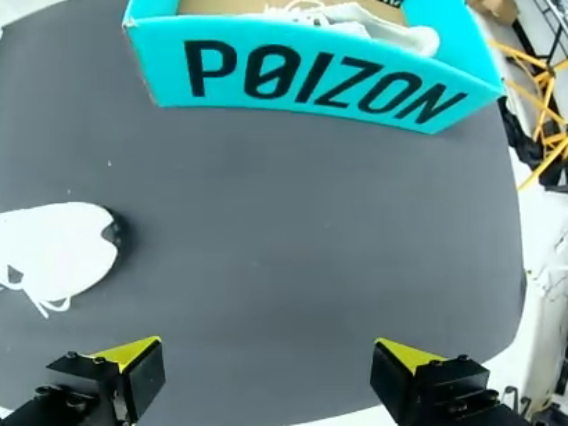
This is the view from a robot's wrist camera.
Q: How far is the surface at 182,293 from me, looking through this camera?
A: 0.306 m
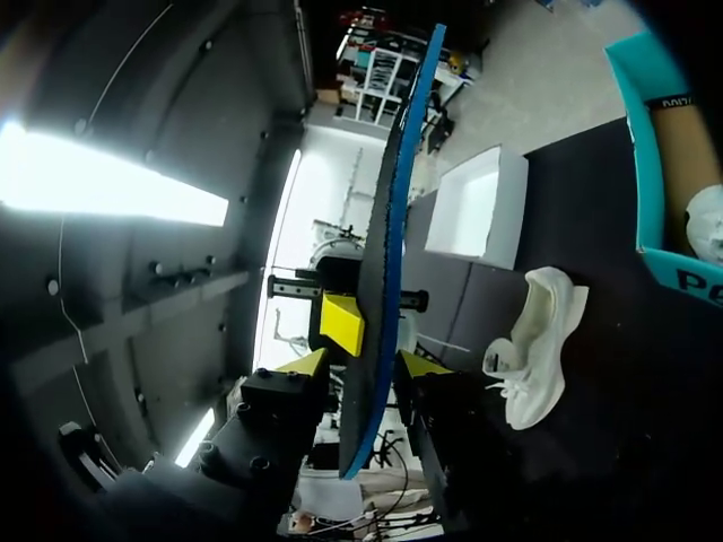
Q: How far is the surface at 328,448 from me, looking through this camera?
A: 2.293 m
